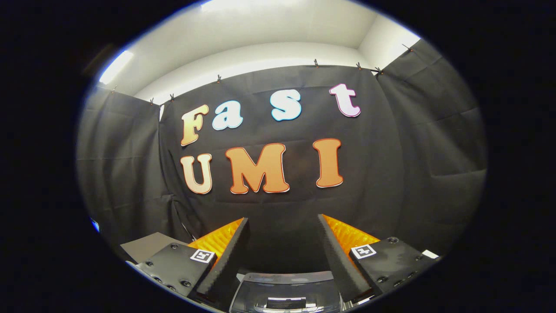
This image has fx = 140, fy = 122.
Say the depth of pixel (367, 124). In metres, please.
0.810 metres
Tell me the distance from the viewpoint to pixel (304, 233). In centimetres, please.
80.0 centimetres
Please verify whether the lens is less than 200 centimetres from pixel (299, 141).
yes
